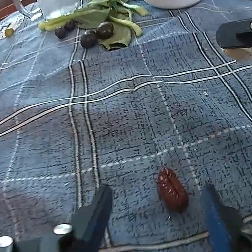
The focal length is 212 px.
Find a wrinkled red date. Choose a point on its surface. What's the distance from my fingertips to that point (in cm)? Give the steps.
Where the fingertips would meet: at (156, 189), depth ~ 13.1 cm
Wrinkled red date: at (172, 190), depth ~ 13.1 cm
Forward = object depth - fingertip depth = 13.1 - 13.1 = 0.0 cm
Right of the fingertips ~ 1.0 cm
Down from the fingertips ~ 0.1 cm
Straight-line distance = sqrt(forward**2 + right**2 + down**2) = sqrt(0.0**2 + 1.0**2 + 0.1**2) = 1.0 cm
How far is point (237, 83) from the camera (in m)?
0.196
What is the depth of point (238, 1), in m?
0.337
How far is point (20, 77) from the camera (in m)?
0.243
